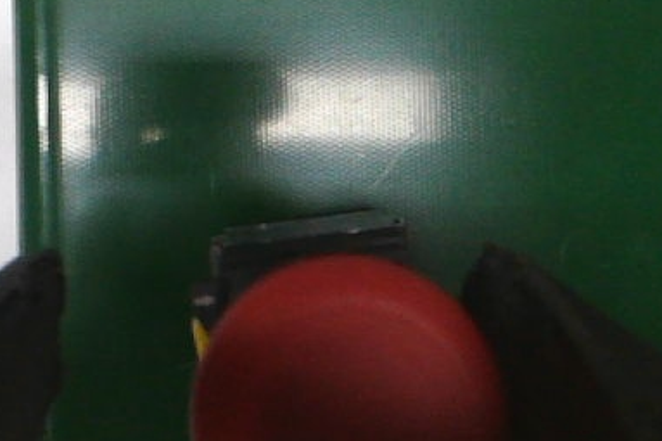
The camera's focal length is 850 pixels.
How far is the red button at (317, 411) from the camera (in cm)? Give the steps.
Physical size ~ 3.8 cm
Endpoints: (190, 411), (502, 411)
Size in pixels = 502 - 190 = 312 px
Depth = focal length * physical size / size in pixels = 850 * 3.8 / 312 = 10.4 cm
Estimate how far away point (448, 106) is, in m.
0.178
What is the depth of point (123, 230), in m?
0.174
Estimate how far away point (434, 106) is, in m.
0.178
